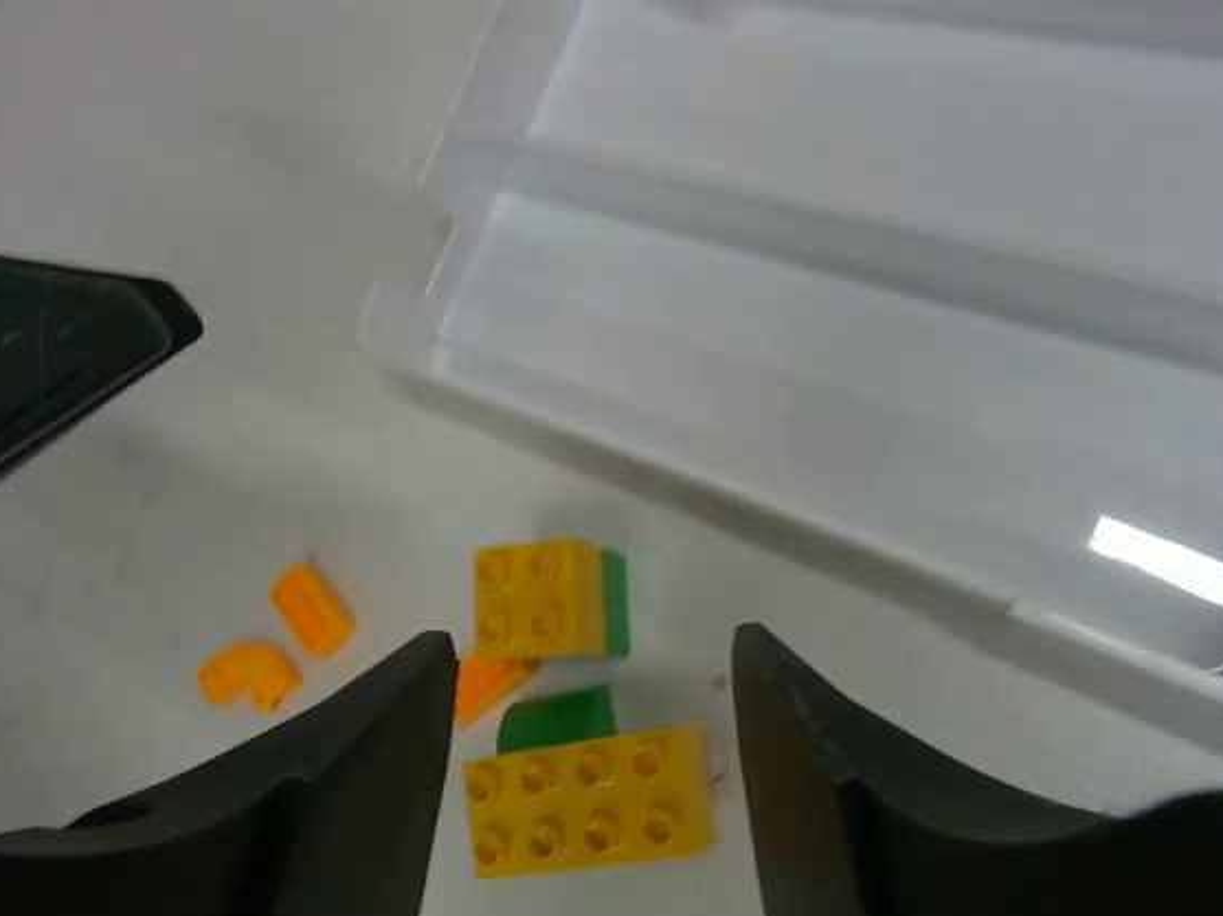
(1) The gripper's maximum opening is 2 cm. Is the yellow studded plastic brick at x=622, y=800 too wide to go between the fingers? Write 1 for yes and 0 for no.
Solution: 1
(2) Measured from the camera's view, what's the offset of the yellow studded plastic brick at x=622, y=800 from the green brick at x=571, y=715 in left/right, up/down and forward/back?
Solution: 1.5 cm to the right, then 1.4 cm down, then 3.4 cm back
